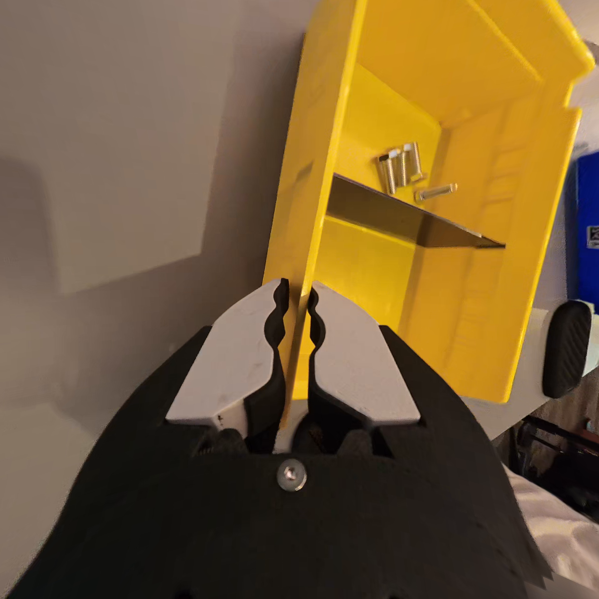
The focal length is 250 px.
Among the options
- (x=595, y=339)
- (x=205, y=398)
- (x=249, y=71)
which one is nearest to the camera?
(x=205, y=398)

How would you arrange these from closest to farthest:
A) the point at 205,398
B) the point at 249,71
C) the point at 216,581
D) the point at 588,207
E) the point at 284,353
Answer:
the point at 216,581, the point at 205,398, the point at 284,353, the point at 249,71, the point at 588,207

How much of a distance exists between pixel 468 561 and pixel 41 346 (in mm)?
221

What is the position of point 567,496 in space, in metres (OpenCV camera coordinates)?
(1.393, 1.024, 1.308)

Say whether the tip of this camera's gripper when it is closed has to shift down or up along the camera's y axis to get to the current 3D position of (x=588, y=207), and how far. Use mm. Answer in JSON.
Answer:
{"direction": "up", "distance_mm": 141}

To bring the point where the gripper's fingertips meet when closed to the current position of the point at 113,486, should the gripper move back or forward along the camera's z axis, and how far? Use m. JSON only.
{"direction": "back", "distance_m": 0.092}

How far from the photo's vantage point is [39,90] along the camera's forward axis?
140 millimetres

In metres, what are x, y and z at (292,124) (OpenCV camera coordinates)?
(-0.005, -0.116, 0.167)

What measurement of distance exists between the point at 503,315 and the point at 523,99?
18.4cm

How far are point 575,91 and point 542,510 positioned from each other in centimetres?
64.6

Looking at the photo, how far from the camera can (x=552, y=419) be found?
7.385 ft

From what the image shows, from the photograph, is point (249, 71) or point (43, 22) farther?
point (249, 71)

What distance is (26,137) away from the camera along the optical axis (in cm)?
14.1

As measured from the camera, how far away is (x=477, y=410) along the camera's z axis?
15.44 inches

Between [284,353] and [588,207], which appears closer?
[284,353]

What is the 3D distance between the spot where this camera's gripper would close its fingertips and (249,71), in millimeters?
167

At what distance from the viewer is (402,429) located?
62 mm

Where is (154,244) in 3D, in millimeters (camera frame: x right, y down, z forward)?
(-101, -38, 175)

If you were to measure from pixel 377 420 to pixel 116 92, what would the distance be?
22.5 centimetres

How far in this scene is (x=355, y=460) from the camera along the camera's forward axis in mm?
52

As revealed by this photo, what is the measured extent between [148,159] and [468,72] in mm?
255

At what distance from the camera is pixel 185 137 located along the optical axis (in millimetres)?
173

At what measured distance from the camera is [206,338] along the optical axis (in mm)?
89

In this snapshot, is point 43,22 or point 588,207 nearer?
point 43,22

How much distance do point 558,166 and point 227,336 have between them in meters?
0.277

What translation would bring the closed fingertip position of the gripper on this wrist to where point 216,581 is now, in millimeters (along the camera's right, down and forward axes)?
(-12, 52, -106)

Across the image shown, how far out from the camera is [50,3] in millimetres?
137
